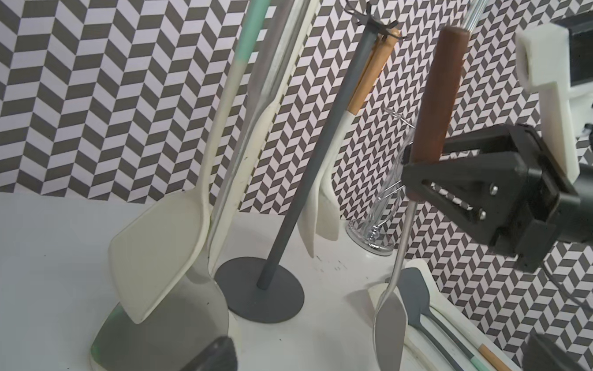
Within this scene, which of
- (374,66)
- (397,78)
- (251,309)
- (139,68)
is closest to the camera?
(374,66)

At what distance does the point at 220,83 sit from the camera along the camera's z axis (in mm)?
558

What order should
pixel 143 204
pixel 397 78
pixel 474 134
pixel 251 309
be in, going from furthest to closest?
pixel 397 78, pixel 143 204, pixel 251 309, pixel 474 134

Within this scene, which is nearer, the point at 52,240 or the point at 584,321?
the point at 52,240

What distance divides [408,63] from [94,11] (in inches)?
25.42

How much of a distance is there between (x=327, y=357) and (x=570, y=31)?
0.43 metres

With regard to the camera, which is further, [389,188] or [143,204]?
[389,188]

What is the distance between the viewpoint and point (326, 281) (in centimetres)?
57.7

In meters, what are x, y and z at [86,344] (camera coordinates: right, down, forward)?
(-0.194, 0.143, 0.350)

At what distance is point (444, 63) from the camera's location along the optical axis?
0.17 metres

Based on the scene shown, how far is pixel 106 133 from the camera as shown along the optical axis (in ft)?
1.72

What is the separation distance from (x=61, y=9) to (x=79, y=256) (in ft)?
0.93

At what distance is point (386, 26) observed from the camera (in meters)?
0.34

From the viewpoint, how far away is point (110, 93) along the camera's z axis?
0.50m

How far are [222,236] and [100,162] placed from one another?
0.32 m

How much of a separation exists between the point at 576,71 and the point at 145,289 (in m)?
0.34

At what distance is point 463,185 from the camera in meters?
0.19

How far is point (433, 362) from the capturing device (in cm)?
47.8

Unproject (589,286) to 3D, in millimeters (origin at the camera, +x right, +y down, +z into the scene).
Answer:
(629, 207, 521)

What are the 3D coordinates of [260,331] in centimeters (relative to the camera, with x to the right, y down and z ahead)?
(-4.1, 18.2, 42.4)

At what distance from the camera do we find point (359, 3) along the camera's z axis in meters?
0.60

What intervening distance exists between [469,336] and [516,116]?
519mm

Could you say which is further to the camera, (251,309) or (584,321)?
(584,321)
